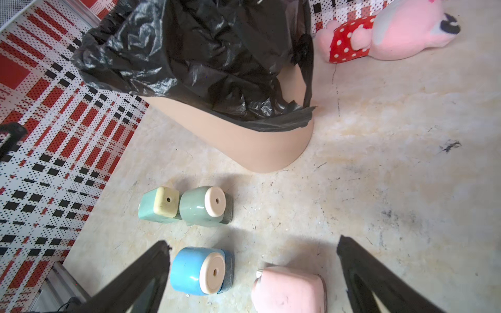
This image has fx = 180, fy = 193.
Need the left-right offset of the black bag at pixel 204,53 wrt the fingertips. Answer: left by 1.6 in
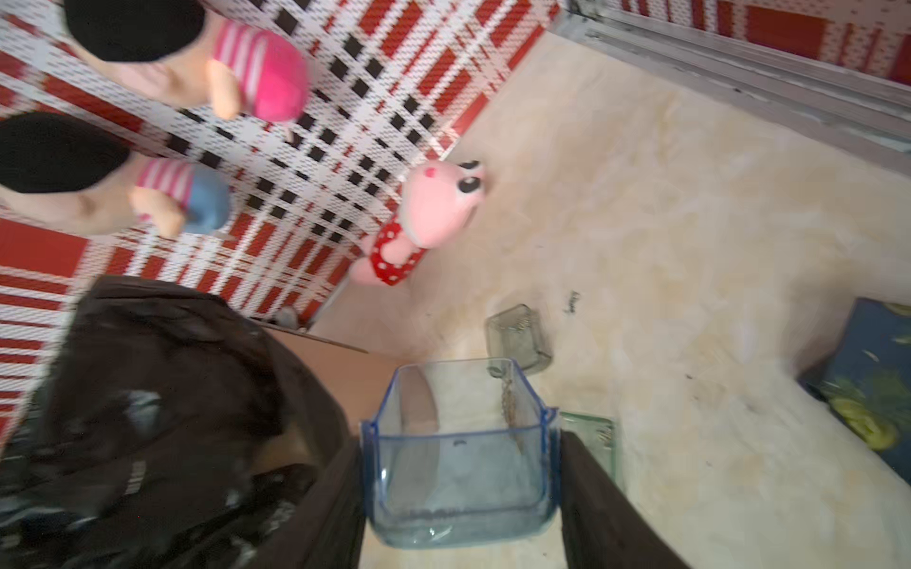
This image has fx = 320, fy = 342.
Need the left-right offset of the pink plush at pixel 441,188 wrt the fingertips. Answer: left by 0.9 in
